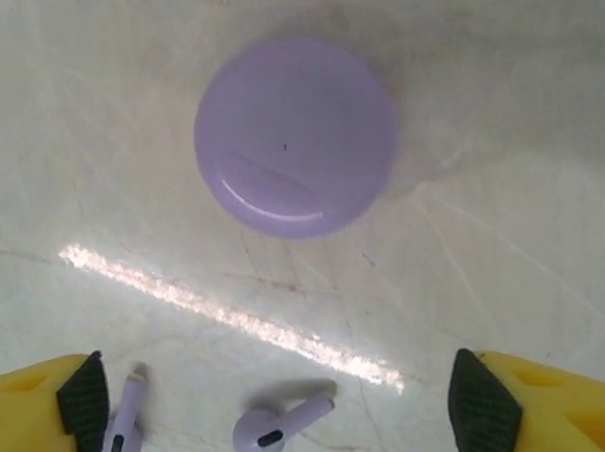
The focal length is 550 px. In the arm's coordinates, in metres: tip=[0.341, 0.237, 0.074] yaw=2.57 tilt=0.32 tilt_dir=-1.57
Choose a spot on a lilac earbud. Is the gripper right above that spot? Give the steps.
Lilac earbud: pixel (122, 451)
Where the gripper would land: (316, 258)
Gap right in the picture ≈ -0.059 m
Gap up in the picture ≈ -0.062 m
Picture right, in the arm's axes = (cos(yaw), sin(yaw)) = (cos(2.57), sin(2.57)) = (-0.841, 0.541)
Picture up, in the arm's axes = (-sin(yaw), cos(yaw)) = (-0.541, -0.841)
Move = gap right × picture right + gap up × picture up = -0.059 × (-0.841, 0.541) + (-0.062) × (-0.541, -0.841) = (0.083, 0.020) m
Goal = tip + move = (0.341, 0.237) + (0.083, 0.020) = (0.424, 0.257) m
Length of the move = √(0.083² + 0.020²) = 0.085 m
Lined up (within 0.02 m)? 0.085 ≥ 0.02, so no
